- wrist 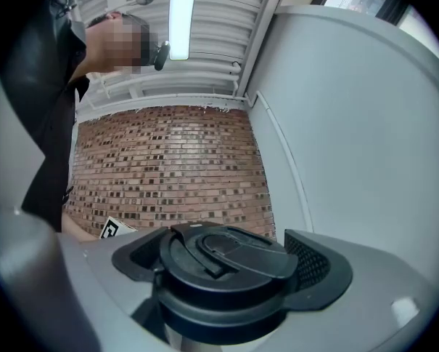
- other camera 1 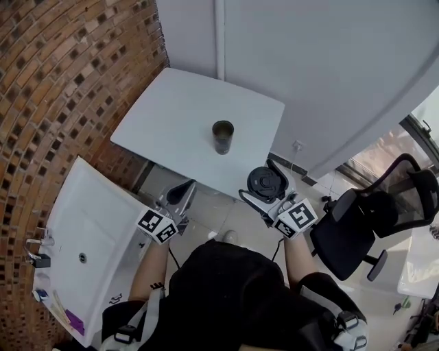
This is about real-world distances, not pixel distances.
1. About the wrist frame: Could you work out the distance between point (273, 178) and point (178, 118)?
The Euclidean distance from point (273, 178) to point (178, 118) measures 121.8 cm.
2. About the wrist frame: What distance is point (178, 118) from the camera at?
Point (178, 118) lies at roughly 117.7 cm from the camera.
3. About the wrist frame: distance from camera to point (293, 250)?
Point (293, 250) sits 7.2 cm from the camera.
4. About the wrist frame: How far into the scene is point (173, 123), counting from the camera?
The distance between the lens and point (173, 123) is 114.5 cm.
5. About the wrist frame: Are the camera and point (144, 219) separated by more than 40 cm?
yes
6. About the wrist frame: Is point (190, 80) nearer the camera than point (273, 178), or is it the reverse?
When point (190, 80) and point (273, 178) are compared by distance to the camera, the closer is point (273, 178).
